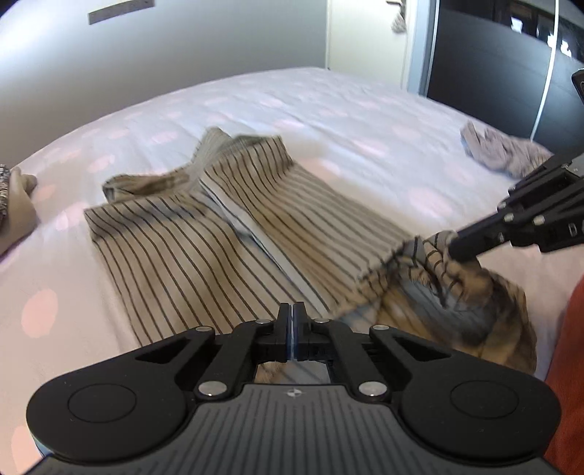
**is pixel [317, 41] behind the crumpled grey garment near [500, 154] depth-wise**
yes

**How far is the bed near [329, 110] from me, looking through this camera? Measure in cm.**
64.1 cm

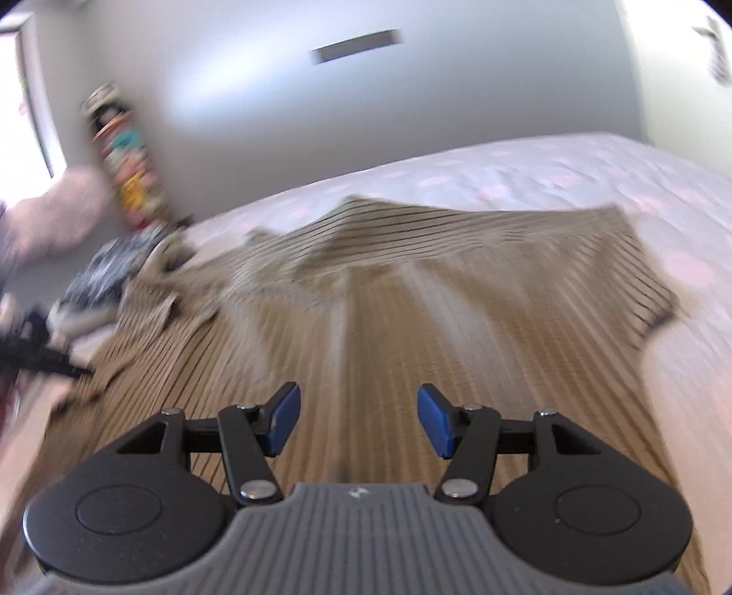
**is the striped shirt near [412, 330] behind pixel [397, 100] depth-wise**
no

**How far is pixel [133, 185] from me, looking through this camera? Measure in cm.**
160.3 cm

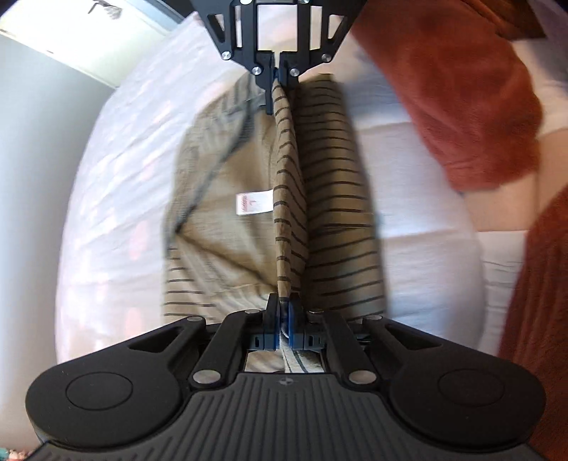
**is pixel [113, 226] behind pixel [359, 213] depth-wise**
yes

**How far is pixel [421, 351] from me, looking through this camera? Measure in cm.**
6.4 cm

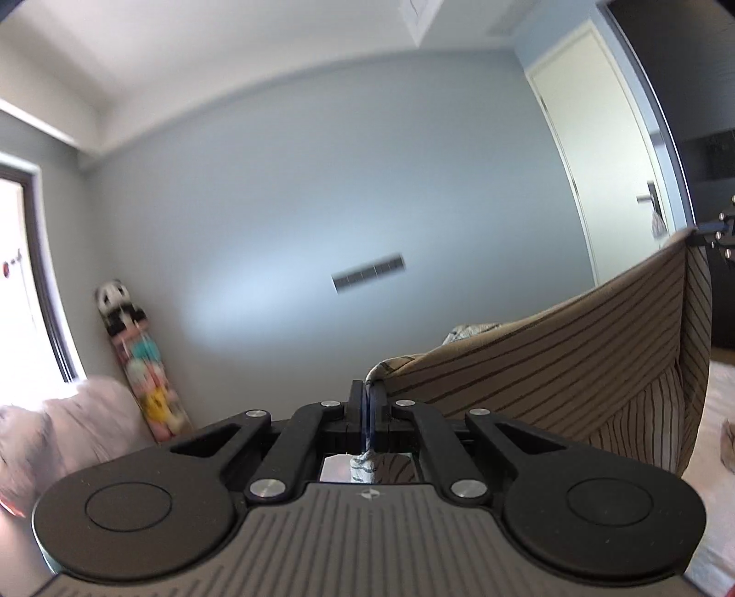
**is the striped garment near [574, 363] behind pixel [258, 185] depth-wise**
no

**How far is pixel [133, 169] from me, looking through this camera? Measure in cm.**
170.8 cm

